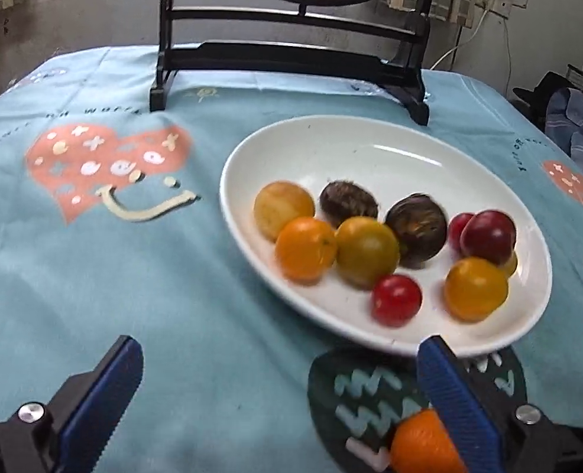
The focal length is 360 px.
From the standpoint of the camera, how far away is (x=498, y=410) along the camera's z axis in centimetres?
7.2

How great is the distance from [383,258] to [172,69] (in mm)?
366

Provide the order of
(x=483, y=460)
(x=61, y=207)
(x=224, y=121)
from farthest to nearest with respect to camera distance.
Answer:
1. (x=224, y=121)
2. (x=61, y=207)
3. (x=483, y=460)

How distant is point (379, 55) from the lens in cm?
105.3

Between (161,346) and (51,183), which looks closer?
(161,346)

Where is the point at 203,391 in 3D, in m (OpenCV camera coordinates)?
(-0.043, 0.077, 0.165)

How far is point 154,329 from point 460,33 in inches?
50.31

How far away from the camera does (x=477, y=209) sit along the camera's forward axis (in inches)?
11.91

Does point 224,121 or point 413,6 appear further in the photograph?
point 413,6

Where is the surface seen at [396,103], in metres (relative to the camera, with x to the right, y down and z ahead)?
(0.154, -0.193, 0.489)

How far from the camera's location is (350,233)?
0.21m

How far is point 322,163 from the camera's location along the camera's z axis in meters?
0.32

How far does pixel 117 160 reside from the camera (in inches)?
11.12

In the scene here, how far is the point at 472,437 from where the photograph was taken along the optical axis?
0.242 feet

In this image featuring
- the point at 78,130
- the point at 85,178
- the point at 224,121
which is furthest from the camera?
the point at 224,121

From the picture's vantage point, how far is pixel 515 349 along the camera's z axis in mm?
206

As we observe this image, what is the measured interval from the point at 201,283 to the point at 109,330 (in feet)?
0.20

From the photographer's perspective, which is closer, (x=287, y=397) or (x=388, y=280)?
(x=287, y=397)

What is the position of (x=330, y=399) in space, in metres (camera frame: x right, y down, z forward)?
(0.020, 0.081, 0.167)

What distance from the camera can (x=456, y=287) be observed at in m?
0.20

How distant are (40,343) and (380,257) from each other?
7.86 inches

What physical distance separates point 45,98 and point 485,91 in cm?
76.0

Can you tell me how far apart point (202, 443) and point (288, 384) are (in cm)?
5.3
